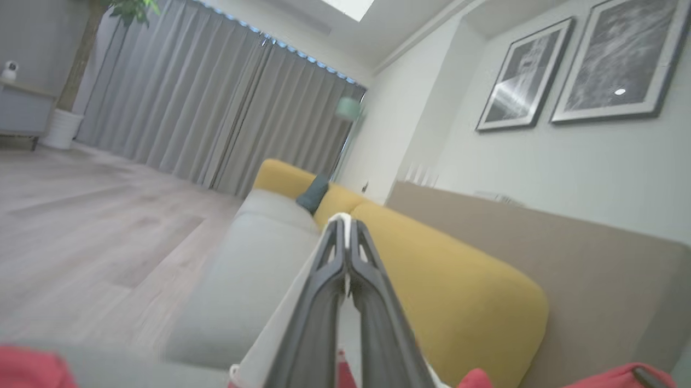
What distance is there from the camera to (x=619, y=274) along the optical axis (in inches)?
25.07

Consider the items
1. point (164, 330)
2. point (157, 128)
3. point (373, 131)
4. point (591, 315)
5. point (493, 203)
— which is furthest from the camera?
point (157, 128)

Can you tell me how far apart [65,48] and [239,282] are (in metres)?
3.31

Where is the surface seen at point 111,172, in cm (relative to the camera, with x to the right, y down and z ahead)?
(-216.9, -20.2, 240.6)

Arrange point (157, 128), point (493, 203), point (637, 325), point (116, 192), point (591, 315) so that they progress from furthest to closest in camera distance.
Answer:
1. point (157, 128)
2. point (116, 192)
3. point (493, 203)
4. point (591, 315)
5. point (637, 325)

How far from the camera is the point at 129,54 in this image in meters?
3.08

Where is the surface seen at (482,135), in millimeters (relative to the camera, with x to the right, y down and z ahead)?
(879, -373, 1716)

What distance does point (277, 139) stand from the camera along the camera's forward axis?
11.950 feet

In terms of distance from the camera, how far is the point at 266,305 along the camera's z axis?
0.66 meters

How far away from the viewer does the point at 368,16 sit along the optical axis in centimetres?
289.8

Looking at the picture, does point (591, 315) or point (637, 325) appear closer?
point (637, 325)

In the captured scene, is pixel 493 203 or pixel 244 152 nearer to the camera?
pixel 493 203

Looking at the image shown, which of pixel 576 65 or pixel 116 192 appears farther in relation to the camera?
pixel 116 192

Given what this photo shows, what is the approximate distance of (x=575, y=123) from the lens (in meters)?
1.17

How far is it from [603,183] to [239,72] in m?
3.70

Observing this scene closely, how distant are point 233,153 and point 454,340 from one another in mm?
3462

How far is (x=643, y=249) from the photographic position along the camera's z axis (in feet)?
2.00

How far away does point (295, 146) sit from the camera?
3.71 m

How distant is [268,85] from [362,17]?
56.10 inches

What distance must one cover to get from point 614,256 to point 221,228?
90.14 inches

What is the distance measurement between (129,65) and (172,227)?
2.58 metres

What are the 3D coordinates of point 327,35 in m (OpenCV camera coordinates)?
(-0.238, -2.083, 3.564)

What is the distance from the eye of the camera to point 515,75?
5.262ft
